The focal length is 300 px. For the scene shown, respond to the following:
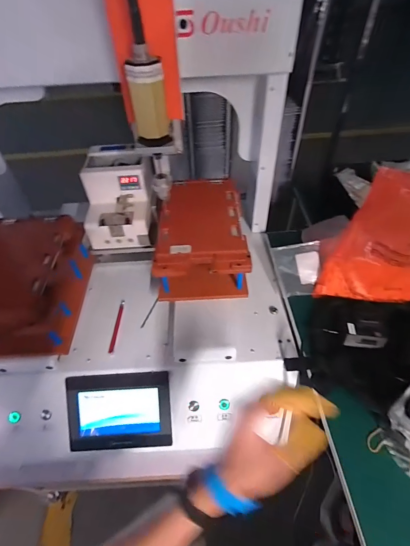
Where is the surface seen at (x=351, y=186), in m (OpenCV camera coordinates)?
(0.548, -0.324, 1.137)

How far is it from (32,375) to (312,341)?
551mm

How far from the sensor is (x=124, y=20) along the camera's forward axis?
405mm

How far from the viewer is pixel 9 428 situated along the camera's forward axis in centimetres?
60.5

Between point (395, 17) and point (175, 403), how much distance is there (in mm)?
2274

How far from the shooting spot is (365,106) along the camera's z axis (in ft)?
6.296

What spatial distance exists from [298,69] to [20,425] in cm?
147.2

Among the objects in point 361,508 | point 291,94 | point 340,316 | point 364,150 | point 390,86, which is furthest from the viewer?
point 364,150

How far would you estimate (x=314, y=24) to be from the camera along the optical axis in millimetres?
1045

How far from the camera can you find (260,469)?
0.324 metres

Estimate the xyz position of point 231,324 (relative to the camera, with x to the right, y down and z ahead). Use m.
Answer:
(0.056, 0.109, 0.646)

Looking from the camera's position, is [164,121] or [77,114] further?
[77,114]

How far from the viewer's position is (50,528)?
96.0 centimetres

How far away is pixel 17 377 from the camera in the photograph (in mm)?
585

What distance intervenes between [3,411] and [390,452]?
27.17 inches

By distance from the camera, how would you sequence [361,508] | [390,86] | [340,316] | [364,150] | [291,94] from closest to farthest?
[361,508], [340,316], [291,94], [390,86], [364,150]

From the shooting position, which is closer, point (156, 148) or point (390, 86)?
point (156, 148)

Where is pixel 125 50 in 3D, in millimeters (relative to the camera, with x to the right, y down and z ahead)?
(-114, -319, 435)

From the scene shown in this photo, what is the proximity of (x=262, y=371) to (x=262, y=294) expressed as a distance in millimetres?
180

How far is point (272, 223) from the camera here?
164.9 centimetres

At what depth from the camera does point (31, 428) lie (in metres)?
0.597

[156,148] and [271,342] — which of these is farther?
[271,342]

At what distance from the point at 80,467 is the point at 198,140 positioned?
1255 millimetres
